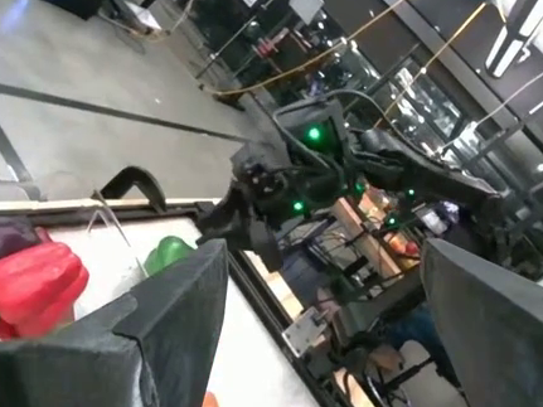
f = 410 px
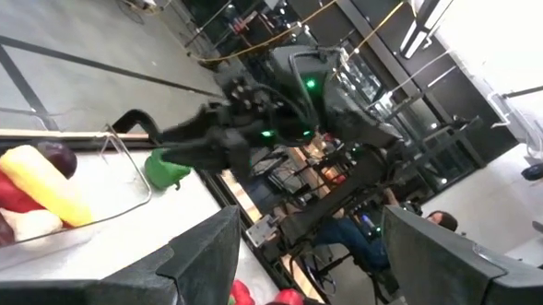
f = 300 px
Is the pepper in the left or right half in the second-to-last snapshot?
left

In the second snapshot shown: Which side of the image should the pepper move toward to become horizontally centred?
right

